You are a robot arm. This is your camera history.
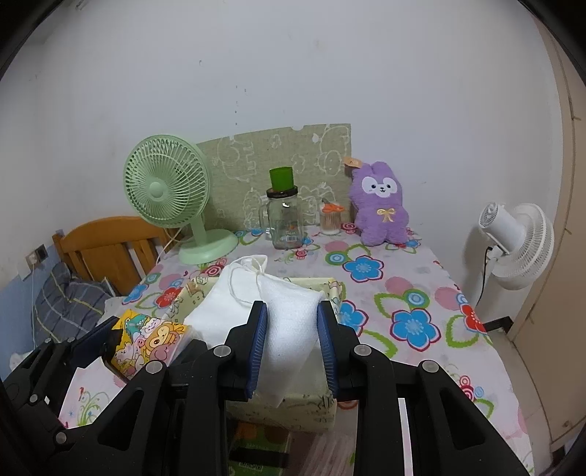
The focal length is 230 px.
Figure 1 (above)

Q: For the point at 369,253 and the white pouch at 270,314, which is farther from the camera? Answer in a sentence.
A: The point at 369,253 lies farther out.
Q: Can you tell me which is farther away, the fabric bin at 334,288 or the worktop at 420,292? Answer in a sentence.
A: The more distant is the worktop.
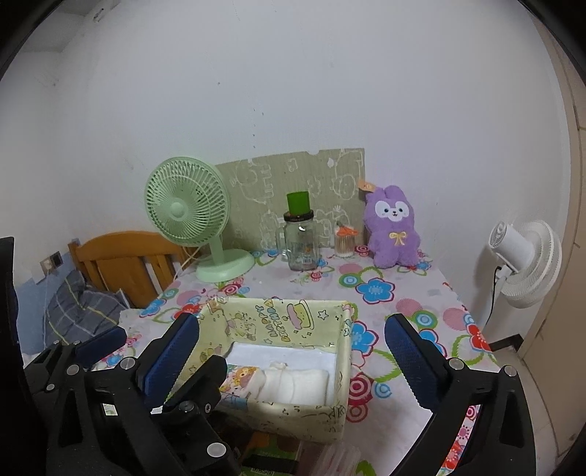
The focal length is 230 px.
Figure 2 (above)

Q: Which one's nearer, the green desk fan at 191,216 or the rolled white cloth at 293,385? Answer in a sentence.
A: It looks like the rolled white cloth is nearer.
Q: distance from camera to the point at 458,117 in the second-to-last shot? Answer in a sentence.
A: That's 44.1 cm.
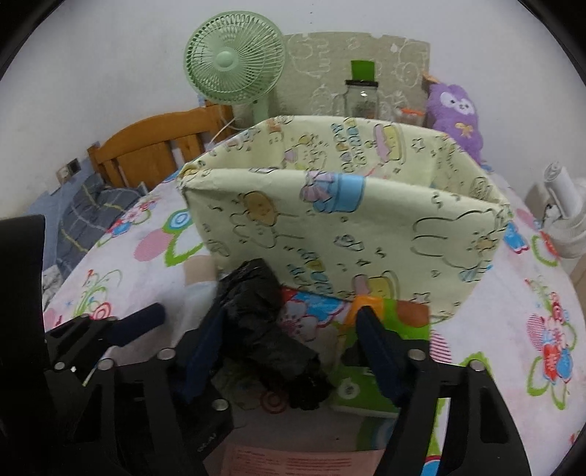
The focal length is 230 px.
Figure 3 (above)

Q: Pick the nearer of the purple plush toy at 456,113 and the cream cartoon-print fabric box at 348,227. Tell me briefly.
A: Going with the cream cartoon-print fabric box.
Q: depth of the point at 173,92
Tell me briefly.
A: 54.3 cm or so.
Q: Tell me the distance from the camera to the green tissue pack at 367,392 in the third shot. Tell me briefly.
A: About 9.1 cm from the camera.
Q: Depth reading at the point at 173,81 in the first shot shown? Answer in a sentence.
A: Its depth is about 45.1 cm.
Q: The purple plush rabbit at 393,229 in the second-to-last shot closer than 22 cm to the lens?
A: No
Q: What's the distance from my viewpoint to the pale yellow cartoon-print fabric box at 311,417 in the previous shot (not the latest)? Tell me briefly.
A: Somewhere near 14.6 cm.
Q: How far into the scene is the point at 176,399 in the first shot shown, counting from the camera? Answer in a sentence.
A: I'd estimate 6.3 cm.
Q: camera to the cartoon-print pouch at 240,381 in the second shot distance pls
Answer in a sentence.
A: The depth is 22.8 cm.
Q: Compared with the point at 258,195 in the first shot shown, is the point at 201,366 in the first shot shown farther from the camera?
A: No
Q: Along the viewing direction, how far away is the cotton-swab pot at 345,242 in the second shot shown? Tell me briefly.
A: Approximately 57.0 cm.
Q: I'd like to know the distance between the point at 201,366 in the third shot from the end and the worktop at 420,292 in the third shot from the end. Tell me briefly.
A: approx 37.9 cm
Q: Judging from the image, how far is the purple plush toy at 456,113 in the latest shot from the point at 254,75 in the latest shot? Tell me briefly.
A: approx 42.6 cm
